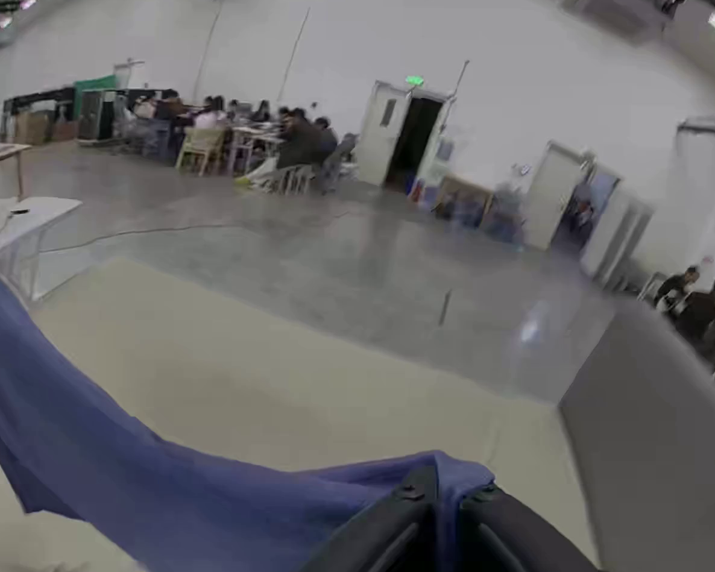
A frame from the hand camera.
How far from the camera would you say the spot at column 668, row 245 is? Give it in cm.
I'd say 519.8 centimeters.
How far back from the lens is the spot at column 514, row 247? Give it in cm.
564.5 centimeters, roughly.
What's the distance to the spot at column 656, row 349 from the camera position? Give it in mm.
I'd estimate 631 millimeters.
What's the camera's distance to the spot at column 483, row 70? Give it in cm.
I'd say 545.2 centimeters.
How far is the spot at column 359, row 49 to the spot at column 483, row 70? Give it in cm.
approx 244.8 centimeters
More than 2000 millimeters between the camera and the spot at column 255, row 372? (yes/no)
No.
